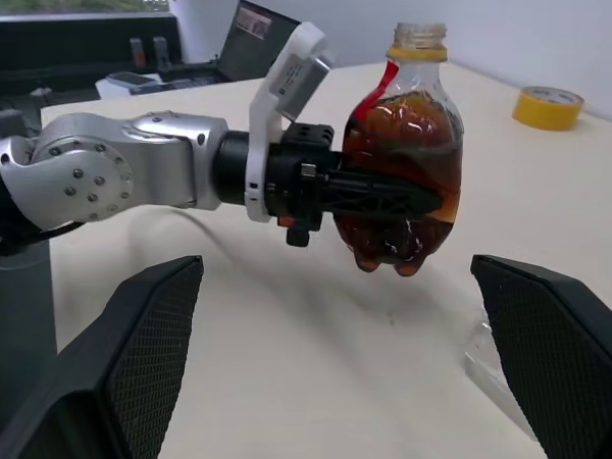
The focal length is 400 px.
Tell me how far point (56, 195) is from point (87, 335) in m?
0.203

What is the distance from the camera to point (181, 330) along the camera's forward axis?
8.6cm

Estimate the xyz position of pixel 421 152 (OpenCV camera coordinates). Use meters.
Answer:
(0.064, -0.043, 0.225)

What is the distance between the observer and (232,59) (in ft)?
3.459

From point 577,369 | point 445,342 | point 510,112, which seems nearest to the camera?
point 577,369

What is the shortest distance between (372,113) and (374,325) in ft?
0.499

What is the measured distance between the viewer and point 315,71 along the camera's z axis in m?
0.217

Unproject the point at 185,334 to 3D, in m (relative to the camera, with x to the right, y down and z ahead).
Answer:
(-0.027, 0.023, 0.089)

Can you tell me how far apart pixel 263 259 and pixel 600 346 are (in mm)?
293

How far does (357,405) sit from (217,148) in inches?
7.18

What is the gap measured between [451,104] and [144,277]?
0.698ft

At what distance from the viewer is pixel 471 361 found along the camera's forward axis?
277 millimetres

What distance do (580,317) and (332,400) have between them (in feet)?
0.670

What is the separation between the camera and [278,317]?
297 millimetres

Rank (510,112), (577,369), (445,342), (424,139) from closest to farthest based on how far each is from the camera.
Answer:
1. (577,369)
2. (424,139)
3. (445,342)
4. (510,112)

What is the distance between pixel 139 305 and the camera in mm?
70

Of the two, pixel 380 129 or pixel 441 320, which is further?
pixel 441 320

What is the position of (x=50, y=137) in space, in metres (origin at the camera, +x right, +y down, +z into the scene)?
(-0.146, -0.053, 0.226)

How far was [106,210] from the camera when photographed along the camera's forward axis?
0.808ft

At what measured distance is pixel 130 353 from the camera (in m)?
0.062

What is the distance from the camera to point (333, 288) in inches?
12.69

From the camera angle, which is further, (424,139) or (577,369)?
(424,139)

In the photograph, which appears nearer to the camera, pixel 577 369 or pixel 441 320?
pixel 577 369
